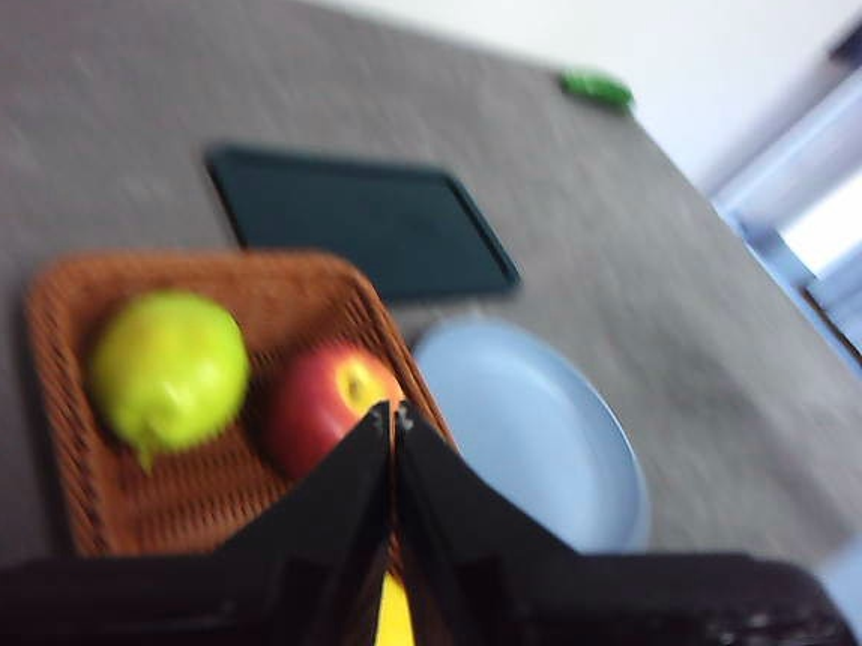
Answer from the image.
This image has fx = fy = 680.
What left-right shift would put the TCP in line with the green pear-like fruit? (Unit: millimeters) left 97 mm
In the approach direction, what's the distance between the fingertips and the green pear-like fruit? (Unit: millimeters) 151 mm
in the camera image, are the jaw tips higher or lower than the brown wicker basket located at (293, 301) lower
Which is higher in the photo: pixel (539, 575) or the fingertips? the fingertips
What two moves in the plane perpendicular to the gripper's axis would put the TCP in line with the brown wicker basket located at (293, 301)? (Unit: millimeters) left 61 mm; down 84 mm
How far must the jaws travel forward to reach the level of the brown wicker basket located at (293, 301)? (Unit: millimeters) 274 mm
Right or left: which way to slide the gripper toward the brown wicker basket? left
